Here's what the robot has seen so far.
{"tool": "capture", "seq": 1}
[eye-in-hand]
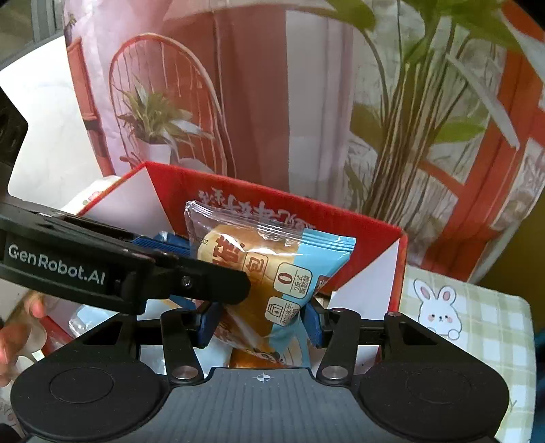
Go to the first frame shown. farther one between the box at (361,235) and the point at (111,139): The point at (111,139).
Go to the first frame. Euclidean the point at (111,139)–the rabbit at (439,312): 93.1 centimeters.
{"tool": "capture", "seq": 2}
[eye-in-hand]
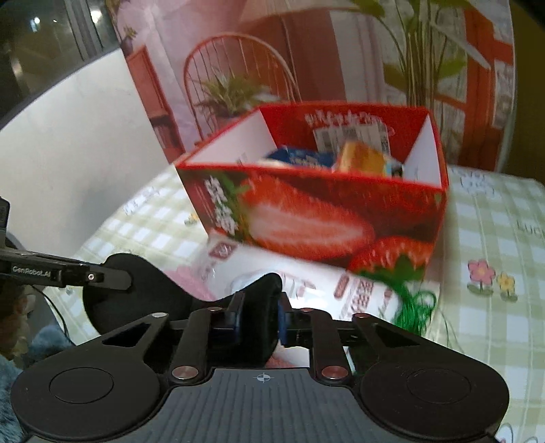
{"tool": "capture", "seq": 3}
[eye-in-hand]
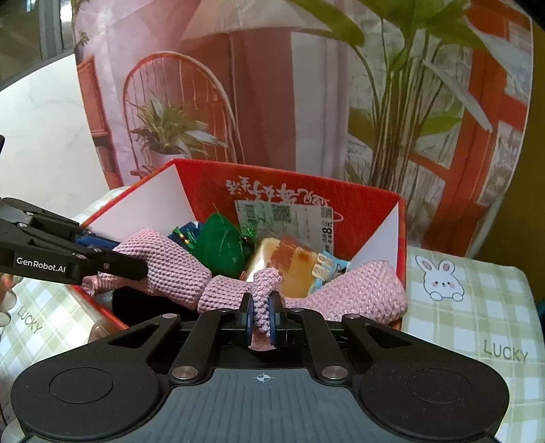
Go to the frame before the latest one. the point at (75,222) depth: 102.6 centimeters.
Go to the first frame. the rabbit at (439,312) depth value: 27.0 centimeters.
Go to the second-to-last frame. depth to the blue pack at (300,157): 39.7 centimeters.
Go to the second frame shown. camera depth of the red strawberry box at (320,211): 24.6 centimeters.
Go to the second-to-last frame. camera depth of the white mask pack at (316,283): 26.5 centimeters.
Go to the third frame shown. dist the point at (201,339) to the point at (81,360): 3.8 centimeters.
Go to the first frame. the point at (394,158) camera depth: 33.3 centimeters.
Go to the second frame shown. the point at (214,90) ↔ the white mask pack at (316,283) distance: 67.2 centimeters.
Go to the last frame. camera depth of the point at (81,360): 5.0 centimeters.
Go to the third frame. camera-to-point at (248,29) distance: 32.7 centimeters.
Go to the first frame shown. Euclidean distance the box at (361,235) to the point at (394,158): 20.3 centimeters.
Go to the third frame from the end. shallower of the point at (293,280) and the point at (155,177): The point at (293,280).
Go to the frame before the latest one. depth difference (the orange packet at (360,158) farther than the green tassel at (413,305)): 11.1 centimeters.
